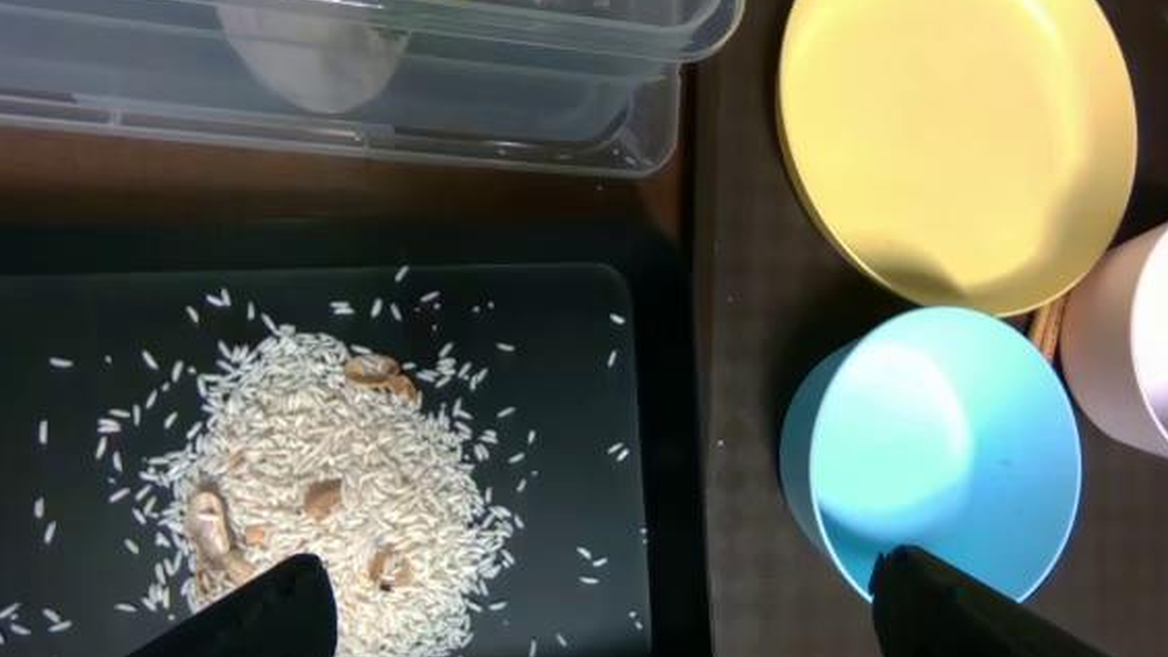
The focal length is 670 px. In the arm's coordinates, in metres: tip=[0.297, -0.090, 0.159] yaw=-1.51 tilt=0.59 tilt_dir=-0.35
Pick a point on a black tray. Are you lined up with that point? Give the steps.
Black tray: at (71, 292)
Where the gripper would land: (483, 469)
Offset right in the picture ≈ -0.141 m
Offset up in the picture ≈ 0.061 m
Picture right, in the arm's axes = (cos(yaw), sin(yaw)) = (cos(-1.51), sin(-1.51)) = (0.061, -0.998)
Picture up, in the arm's axes = (-sin(yaw), cos(yaw)) = (0.998, 0.061)
Move = offset right × picture right + offset up × picture up = -0.141 × (0.061, -0.998) + 0.061 × (0.998, 0.061) = (0.052, 0.144) m
New position = tip + move = (0.297, -0.090) + (0.052, 0.144) = (0.349, 0.054) m
Distance to move = √(0.052² + 0.144²) = 0.153 m
Lined up (within 0.02 m)? 0.153 ≥ 0.02, so no
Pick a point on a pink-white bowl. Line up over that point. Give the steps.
Pink-white bowl: at (1160, 308)
Where the gripper would land: (483, 469)
Offset right in the picture ≈ 0.319 m
Offset up in the picture ≈ 0.072 m
Picture right, in the arm's axes = (cos(yaw), sin(yaw)) = (cos(-1.51), sin(-1.51)) = (0.061, -0.998)
Picture up, in the arm's axes = (-sin(yaw), cos(yaw)) = (0.998, 0.061)
Move = offset right × picture right + offset up × picture up = 0.319 × (0.061, -0.998) + 0.072 × (0.998, 0.061) = (0.091, -0.314) m
New position = tip + move = (0.297, -0.090) + (0.091, -0.314) = (0.388, -0.404) m
Distance to move = √(0.091² + (-0.314)²) = 0.327 m
Lined up to begin with (within 0.02 m)? 0.327 ≥ 0.02, so no
